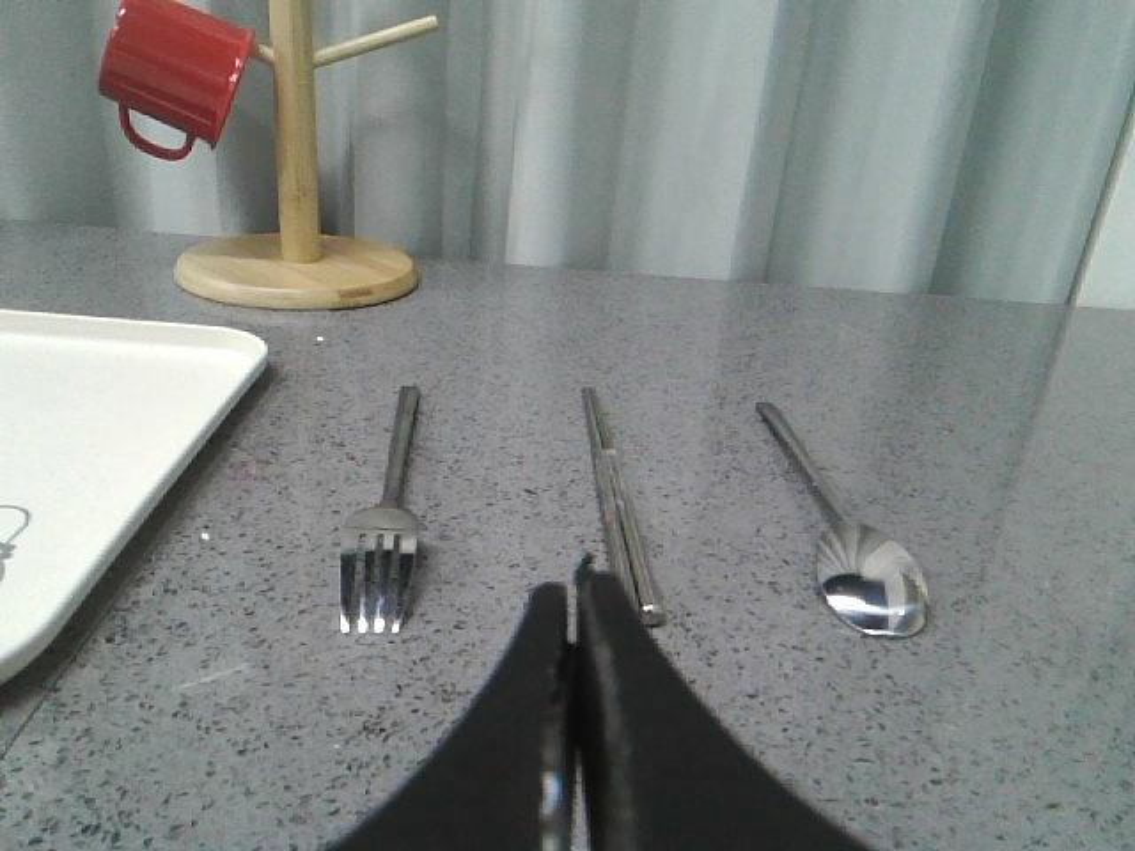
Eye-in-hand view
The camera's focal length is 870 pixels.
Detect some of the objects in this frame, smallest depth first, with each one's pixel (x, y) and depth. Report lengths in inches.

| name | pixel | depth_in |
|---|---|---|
| silver fork | [378, 554] | 11.0 |
| silver spoon | [873, 584] | 11.6 |
| white tray | [98, 417] | 14.3 |
| red mug | [174, 62] | 19.0 |
| wooden mug rack | [300, 266] | 22.1 |

